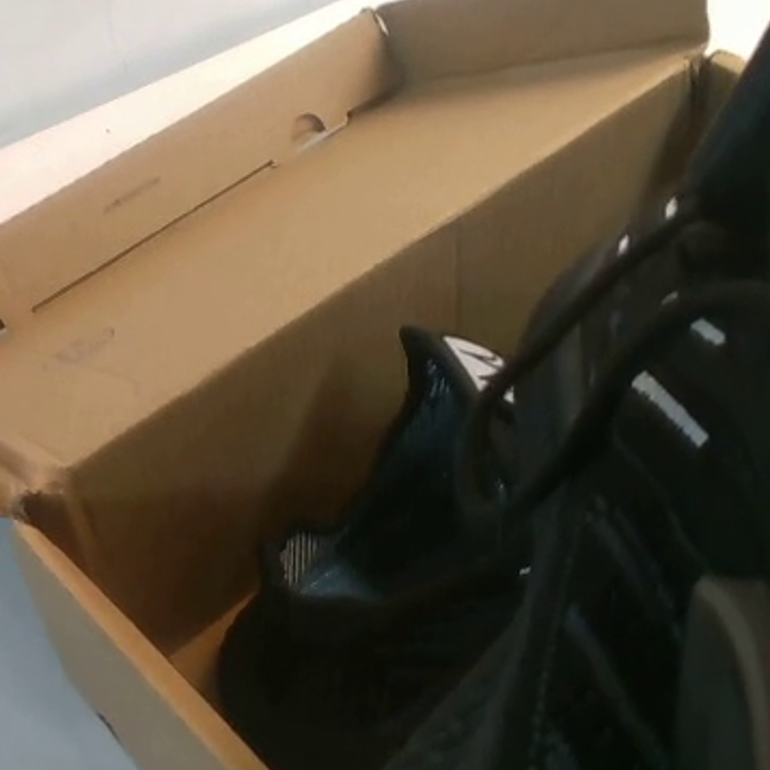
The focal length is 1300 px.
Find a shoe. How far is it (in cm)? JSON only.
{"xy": [376, 607], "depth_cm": 39.9}
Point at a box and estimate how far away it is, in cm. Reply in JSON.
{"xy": [152, 369], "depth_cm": 44.3}
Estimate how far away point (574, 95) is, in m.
0.52
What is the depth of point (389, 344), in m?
0.47
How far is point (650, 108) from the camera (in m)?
0.50
